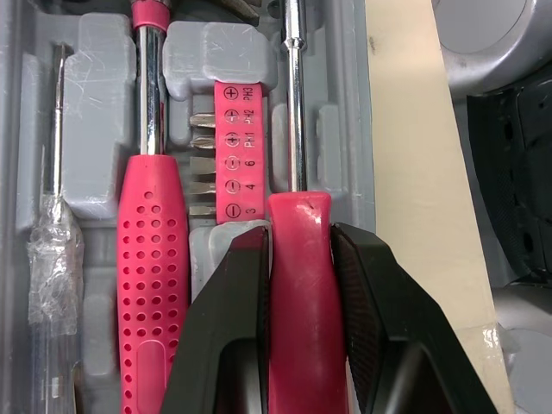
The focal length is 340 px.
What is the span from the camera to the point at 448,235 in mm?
135

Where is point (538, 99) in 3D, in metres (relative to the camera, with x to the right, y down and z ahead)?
(0.183, -0.076, 0.232)

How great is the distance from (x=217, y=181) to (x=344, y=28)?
0.066 metres

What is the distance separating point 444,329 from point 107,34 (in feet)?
0.426

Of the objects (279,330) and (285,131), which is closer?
(279,330)

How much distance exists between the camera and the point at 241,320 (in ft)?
0.201

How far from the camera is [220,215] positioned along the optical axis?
110mm

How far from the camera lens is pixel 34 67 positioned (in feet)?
0.352

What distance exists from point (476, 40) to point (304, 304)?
254 millimetres

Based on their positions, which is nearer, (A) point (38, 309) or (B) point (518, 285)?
(A) point (38, 309)

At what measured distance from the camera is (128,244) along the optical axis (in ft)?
0.341

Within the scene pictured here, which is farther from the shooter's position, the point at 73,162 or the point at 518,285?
the point at 518,285

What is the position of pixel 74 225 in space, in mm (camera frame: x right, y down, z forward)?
(-65, 6, 107)

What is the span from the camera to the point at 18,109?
0.342ft

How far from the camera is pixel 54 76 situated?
0.113 metres

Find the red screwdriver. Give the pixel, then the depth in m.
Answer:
(296,285), 0.086 m

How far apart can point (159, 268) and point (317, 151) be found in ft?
0.210

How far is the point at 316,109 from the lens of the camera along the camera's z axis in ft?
0.385
